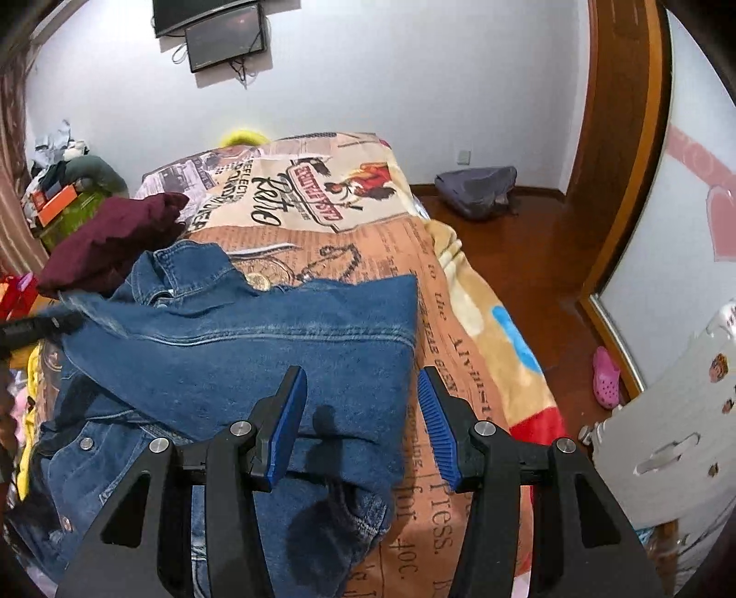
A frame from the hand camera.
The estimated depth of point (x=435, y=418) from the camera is 0.092 m.
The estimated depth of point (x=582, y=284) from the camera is 1.046 m.
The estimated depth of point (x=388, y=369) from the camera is 0.161 m.
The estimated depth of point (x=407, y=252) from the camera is 0.339 m.
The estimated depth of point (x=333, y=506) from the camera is 0.118 m.
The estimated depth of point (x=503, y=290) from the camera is 1.047 m.
